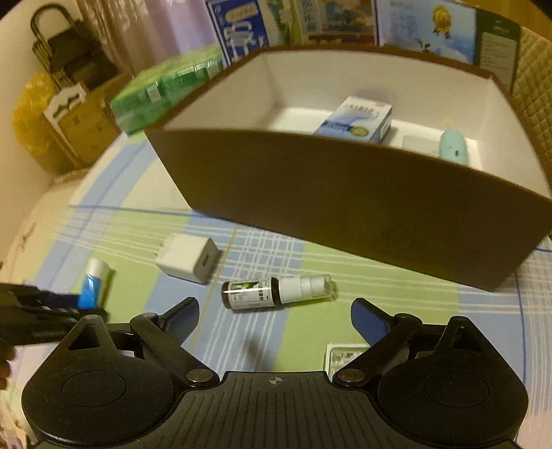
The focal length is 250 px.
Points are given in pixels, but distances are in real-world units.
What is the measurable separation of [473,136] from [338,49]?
22.8 centimetres

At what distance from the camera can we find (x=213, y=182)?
22.7 cm

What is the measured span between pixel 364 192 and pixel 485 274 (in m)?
0.127

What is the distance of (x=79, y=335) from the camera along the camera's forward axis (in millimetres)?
64

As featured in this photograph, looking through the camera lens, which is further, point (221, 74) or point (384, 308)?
point (221, 74)

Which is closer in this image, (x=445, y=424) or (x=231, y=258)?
(x=445, y=424)

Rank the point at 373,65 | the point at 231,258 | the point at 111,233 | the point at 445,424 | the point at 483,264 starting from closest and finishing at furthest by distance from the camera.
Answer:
1. the point at 445,424
2. the point at 483,264
3. the point at 231,258
4. the point at 373,65
5. the point at 111,233

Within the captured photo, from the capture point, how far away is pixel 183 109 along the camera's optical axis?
24.0 cm

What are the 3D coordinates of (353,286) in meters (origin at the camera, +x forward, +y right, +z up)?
(0.208, 0.066, -0.040)

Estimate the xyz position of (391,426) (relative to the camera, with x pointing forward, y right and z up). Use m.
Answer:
(0.038, 0.024, -0.038)

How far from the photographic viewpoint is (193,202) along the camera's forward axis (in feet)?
0.927

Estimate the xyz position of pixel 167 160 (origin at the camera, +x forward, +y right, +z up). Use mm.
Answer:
(231, -106, 77)

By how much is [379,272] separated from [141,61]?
6.179 ft

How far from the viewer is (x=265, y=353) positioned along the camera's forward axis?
190mm

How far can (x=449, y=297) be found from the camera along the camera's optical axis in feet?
0.589

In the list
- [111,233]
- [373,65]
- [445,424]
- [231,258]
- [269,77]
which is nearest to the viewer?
[445,424]

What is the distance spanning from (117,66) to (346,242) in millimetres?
2055

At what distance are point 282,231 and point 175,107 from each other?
172mm

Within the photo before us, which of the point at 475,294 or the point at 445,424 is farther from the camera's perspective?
the point at 475,294

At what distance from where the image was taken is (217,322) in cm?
21.4

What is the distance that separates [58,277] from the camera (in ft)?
0.952

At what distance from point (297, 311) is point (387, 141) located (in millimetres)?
248

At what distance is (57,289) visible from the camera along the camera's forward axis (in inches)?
10.88
